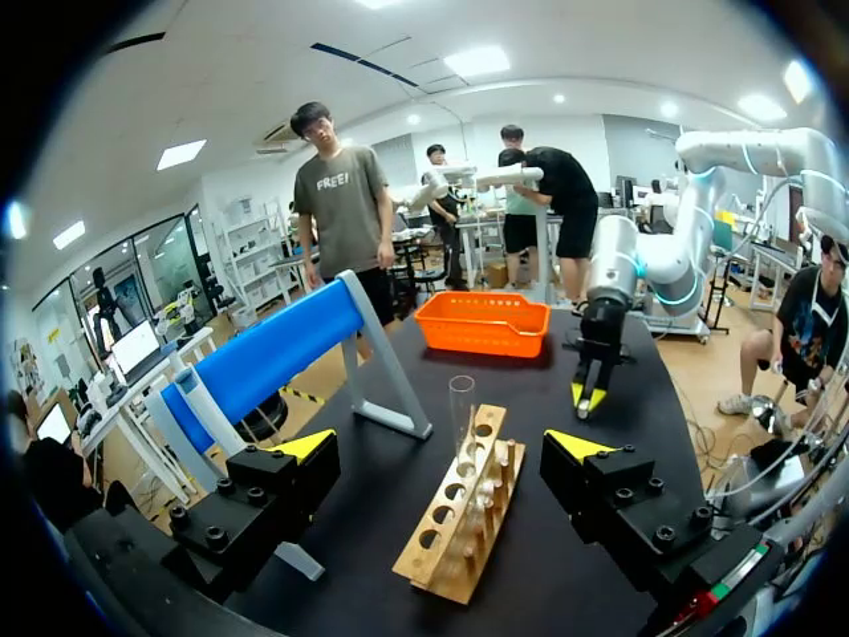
the orange bin seen at <496, 324> end-to-end length (m) = 0.324
depth at the orange bin seen at <496, 324> (m) = 0.561
